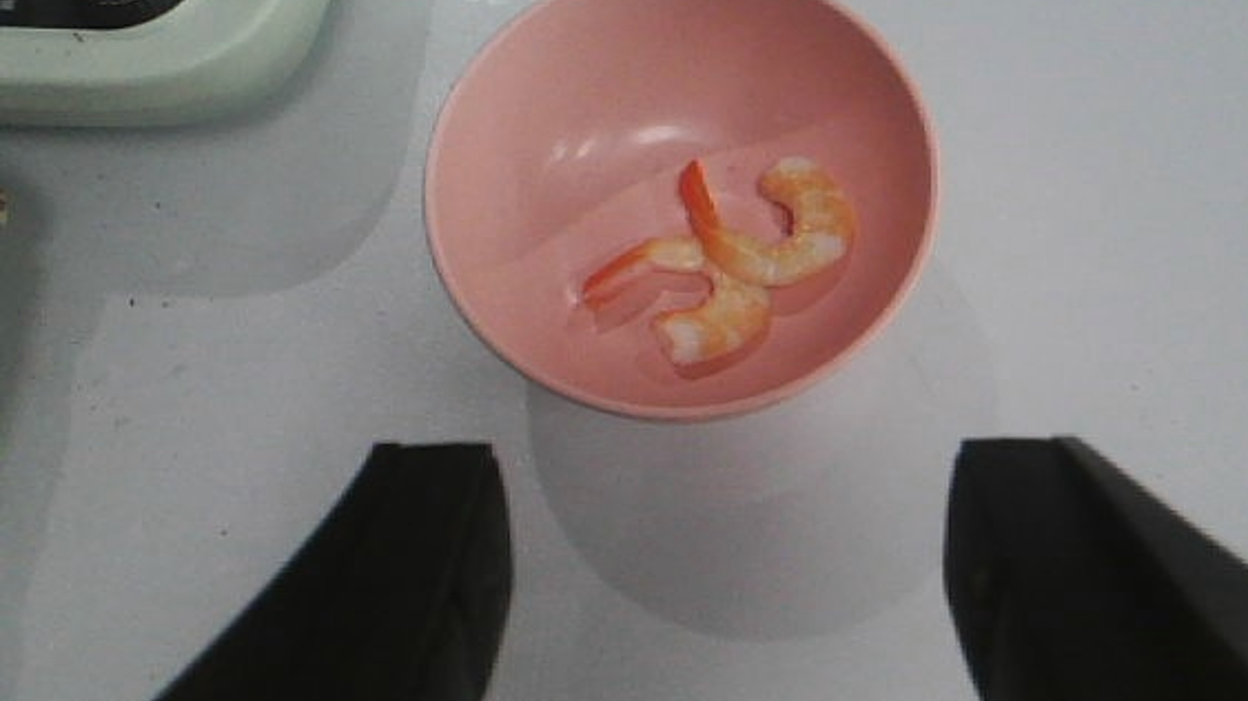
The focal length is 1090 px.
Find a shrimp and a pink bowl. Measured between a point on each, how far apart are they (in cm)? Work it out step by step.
Shrimp: at (794, 183), depth ≈ 32.8 cm
Pink bowl: at (648, 67), depth ≈ 33.0 cm
Gap across the image ≈ 5.6 cm
Depth gap = 33.0 − 32.8 = 0.2 cm
Total distance = √(gap across the image² + depth gap²) = √(5.6² + 0.2²) = 5.6 cm
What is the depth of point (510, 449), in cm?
31.5
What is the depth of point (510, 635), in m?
0.293
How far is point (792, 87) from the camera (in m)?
0.328
